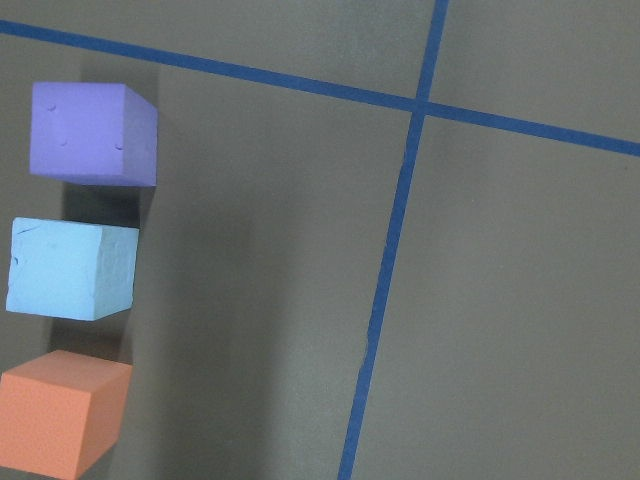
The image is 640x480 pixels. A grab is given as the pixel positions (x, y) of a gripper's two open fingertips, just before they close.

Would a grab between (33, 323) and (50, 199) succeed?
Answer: Yes

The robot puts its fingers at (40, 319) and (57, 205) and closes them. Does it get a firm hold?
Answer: Yes

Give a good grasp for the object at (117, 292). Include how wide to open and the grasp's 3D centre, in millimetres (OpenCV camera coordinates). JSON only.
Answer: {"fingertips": [[62, 324], [79, 205]], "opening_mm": 84, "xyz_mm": [-174, 19, 322]}

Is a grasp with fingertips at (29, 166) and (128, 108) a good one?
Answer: No

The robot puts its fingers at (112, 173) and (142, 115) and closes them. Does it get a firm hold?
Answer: No

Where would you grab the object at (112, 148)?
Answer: [[70, 193], [132, 83]]

